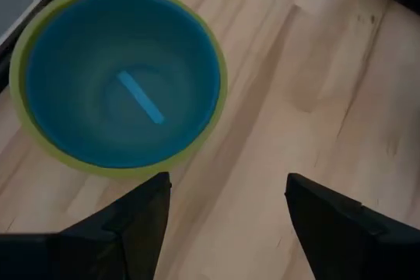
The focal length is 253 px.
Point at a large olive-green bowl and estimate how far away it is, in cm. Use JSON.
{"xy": [209, 127], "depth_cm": 23.8}
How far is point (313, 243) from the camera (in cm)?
8.4
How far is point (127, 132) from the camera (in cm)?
27.4
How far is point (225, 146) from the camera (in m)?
0.321
